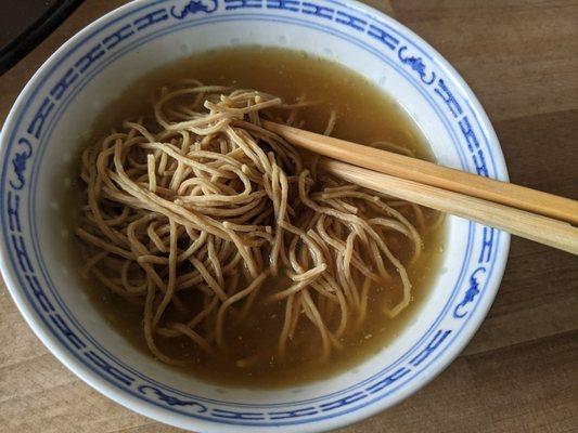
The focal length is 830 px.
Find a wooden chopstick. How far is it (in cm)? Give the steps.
Pixel: (462, 206)
Edges: (319, 162), (577, 240)
Apparent size = √((577 - 319)² + (240 - 162)²) = 270 px
True size ≈ 9.3 cm
Depth = focal length × true size / apparent size = 830 × 9.3 / 270 = 28.6 cm
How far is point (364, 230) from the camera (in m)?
0.33
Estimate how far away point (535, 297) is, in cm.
32.4
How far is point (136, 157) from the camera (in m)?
0.34
